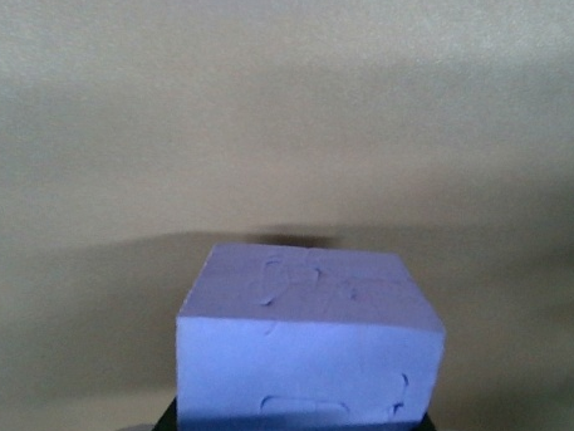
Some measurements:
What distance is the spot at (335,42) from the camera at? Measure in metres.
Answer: about 0.178 metres
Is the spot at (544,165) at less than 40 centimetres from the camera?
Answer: yes
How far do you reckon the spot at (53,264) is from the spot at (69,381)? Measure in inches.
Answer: about 2.0 inches
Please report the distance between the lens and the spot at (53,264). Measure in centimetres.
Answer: about 18.9 centimetres
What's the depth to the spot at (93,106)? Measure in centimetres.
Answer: about 17.5 centimetres
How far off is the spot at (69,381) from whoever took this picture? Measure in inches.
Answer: about 8.0 inches
